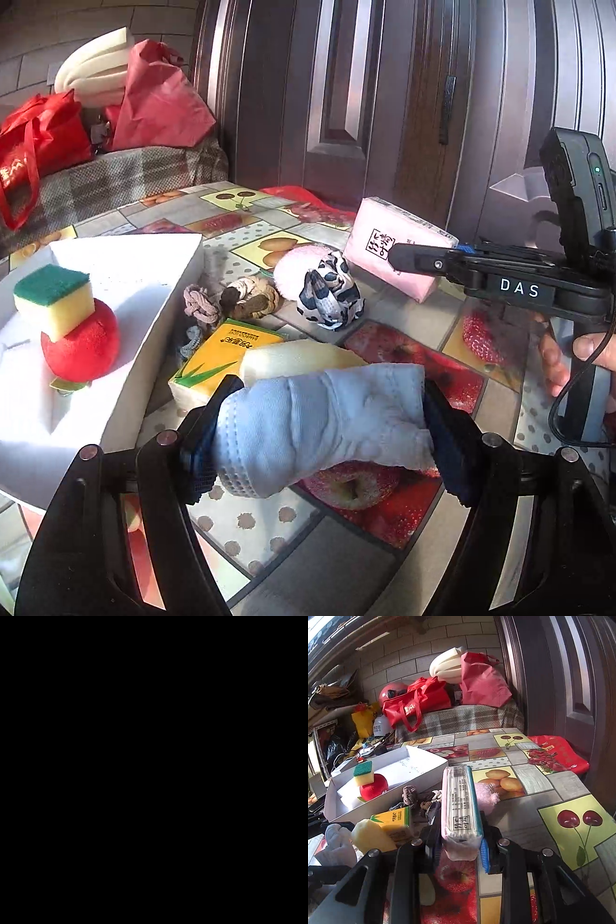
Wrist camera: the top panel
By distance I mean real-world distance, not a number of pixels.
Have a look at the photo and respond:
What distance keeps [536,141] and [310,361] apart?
66.8 cm

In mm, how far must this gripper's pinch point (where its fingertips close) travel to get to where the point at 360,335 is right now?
123

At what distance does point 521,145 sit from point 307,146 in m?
0.603

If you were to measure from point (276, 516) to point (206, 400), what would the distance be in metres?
0.075

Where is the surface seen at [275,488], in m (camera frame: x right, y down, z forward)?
(-0.011, 0.057, 0.081)

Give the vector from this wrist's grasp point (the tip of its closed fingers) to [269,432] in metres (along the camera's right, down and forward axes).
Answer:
(-0.020, 0.002, -0.047)

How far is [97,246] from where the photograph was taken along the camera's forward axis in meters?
0.296

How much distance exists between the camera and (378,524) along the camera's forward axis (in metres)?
0.120

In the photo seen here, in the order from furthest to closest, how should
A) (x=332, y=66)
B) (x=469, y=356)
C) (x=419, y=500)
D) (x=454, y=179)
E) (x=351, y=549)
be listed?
(x=332, y=66)
(x=454, y=179)
(x=469, y=356)
(x=419, y=500)
(x=351, y=549)

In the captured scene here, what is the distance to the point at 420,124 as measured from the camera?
0.445 m

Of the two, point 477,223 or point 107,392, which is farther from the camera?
point 477,223

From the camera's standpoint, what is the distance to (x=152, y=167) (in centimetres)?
60.0

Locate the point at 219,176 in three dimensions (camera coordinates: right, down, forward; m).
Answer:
(-0.257, -0.376, 0.755)

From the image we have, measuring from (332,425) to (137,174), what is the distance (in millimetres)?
759

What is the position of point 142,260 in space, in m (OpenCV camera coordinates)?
(-0.198, -0.057, 0.307)

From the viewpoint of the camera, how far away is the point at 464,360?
22.3 centimetres

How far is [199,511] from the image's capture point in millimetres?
118

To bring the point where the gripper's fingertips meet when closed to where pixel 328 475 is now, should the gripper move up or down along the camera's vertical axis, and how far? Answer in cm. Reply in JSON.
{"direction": "down", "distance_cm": 5.7}

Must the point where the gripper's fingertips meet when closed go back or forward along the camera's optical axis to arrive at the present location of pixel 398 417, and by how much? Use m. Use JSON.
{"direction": "back", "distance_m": 0.040}

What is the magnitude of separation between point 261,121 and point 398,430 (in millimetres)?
923

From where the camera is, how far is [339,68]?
60.9cm

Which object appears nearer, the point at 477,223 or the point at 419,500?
the point at 419,500

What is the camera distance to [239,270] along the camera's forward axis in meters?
0.331

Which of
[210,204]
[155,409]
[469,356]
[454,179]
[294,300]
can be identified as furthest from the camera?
[210,204]

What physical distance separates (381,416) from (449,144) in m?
0.535

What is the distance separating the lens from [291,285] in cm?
26.1
